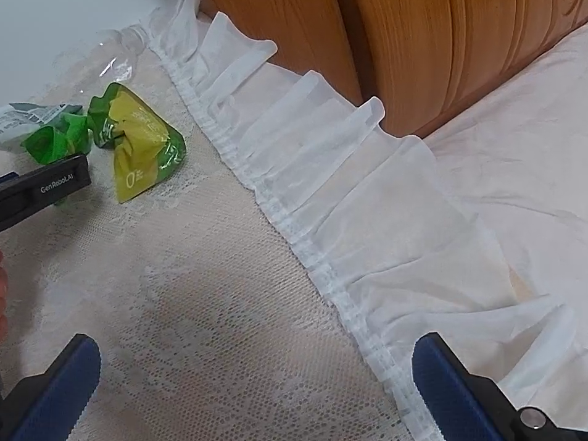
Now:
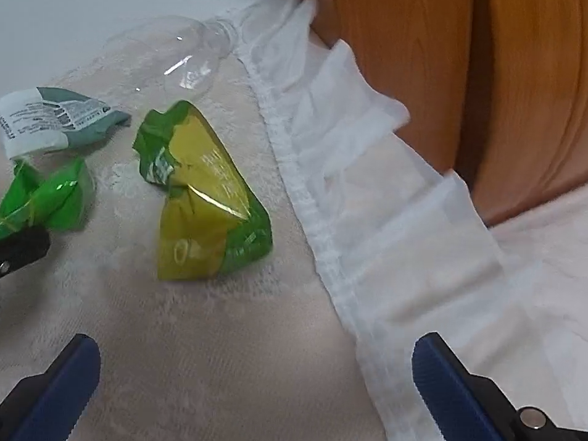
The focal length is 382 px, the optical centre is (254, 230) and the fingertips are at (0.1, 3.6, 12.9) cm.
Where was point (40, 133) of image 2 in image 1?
[20, 126]
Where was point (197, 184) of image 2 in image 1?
[131, 129]
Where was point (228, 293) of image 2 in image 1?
[166, 194]
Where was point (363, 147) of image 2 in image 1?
[242, 77]
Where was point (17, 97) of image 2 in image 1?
out of view
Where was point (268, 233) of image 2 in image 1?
[182, 143]
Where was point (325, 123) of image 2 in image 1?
[215, 71]
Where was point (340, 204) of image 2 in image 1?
[233, 117]
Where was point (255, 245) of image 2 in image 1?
[176, 155]
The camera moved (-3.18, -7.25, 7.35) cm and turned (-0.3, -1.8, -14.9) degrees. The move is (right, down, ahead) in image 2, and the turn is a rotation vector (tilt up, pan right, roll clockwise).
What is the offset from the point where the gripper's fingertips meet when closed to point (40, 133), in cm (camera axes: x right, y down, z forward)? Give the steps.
In image 1: (20, 126)
Lens distortion: too large to triangulate
Estimated depth: about 20.1 cm
Right of the camera: about -13.1 cm
Down from the camera: about -5.9 cm
From the fingertips = (right, down, depth) - fingertips = (-13.1, -5.9, 20.1) - (0.1, 3.6, 12.9) = (-13.2, -9.5, 7.2) cm
Between the fingers? no
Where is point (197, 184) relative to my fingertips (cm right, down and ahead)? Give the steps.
In image 1: (131, 129)
Lens distortion: too large to triangulate
Estimated depth: about 19.5 cm
Right of the camera = (x - centre x) * depth / focal length = (197 - 254) * 19.5 / 382 = -2.9 cm
Down from the camera = (y - centre y) * depth / focal length = (184 - 230) * 19.5 / 382 = -2.3 cm
From the fingertips = (right, down, depth) - fingertips = (-2.9, -2.3, 19.5) - (0.1, 3.6, 12.9) = (-3.0, -5.9, 6.6) cm
Between the fingers? no
